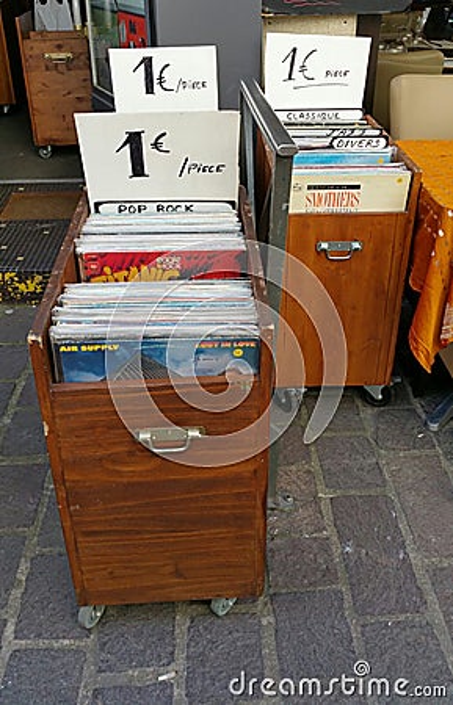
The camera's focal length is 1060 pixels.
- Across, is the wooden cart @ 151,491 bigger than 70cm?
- no
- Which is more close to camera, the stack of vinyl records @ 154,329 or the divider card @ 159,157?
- the stack of vinyl records
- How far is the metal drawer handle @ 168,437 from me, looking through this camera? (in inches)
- 64.3in
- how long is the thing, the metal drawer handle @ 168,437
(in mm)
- 105mm
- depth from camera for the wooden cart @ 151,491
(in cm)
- 169.1cm
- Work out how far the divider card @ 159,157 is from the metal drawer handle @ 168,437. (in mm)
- 535mm
